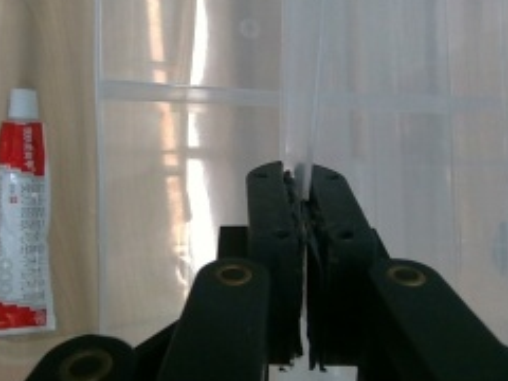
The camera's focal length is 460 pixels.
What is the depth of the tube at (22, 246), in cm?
25.6
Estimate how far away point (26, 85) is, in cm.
26.4
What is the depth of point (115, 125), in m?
0.28
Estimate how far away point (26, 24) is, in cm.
26.4
